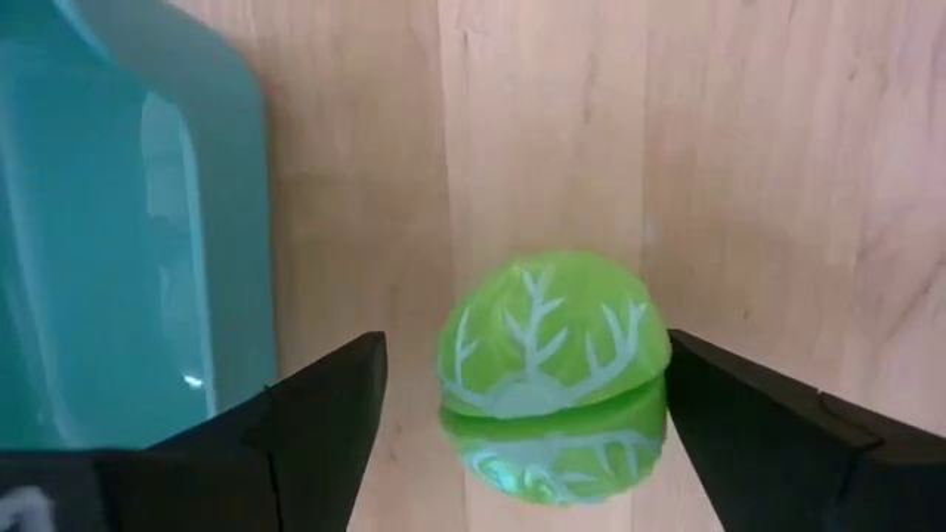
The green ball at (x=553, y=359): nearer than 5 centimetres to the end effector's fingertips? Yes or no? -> yes
